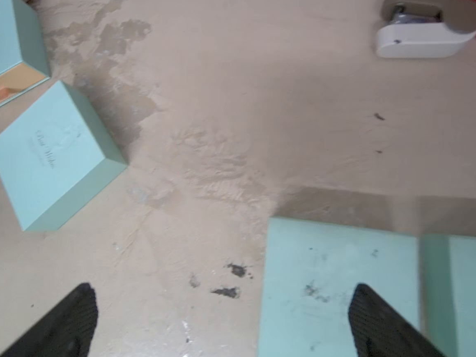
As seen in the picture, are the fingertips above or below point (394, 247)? below
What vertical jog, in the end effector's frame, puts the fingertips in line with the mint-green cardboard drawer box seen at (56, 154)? 0.026 m down
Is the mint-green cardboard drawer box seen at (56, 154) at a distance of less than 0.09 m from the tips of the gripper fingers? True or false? false
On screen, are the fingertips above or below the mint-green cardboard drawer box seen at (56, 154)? below
